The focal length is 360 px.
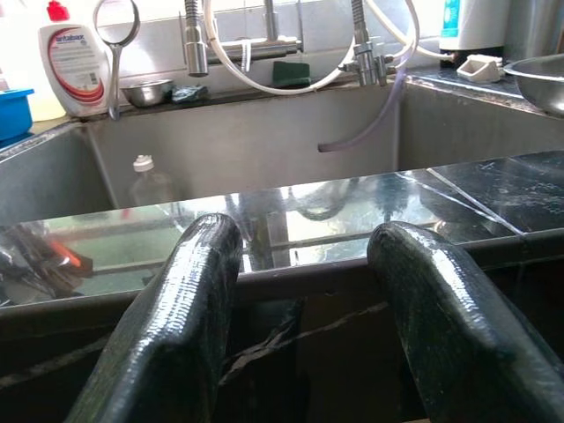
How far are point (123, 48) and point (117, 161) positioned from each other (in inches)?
7.05

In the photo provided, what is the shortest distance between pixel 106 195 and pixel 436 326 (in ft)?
2.019

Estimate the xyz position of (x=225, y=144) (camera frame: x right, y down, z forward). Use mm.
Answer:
(-98, -108, 587)

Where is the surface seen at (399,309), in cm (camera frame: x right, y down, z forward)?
(2.8, 2.4, 8.6)

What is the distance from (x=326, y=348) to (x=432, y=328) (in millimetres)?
86

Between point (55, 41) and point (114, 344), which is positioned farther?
point (55, 41)

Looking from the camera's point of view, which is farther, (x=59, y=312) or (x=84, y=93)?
(x=84, y=93)

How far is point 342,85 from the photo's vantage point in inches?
22.11

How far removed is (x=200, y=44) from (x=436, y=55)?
36.1 cm

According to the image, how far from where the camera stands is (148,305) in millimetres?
61

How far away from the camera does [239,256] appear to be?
11.1 cm

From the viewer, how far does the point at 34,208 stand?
0.417m

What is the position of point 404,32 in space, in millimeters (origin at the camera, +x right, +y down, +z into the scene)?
(187, -279, 557)

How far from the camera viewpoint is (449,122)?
0.445 m

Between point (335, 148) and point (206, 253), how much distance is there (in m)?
0.546

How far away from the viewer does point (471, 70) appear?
17.87 inches

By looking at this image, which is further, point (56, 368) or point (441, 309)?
point (56, 368)

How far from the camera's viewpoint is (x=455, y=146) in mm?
439

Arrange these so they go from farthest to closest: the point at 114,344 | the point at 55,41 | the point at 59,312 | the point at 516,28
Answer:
1. the point at 55,41
2. the point at 516,28
3. the point at 59,312
4. the point at 114,344

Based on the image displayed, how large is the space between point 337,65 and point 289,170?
194mm

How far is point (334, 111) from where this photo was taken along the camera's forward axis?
57.7 centimetres

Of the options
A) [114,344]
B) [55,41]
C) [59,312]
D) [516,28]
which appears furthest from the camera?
[55,41]

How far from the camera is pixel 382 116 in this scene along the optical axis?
583 mm
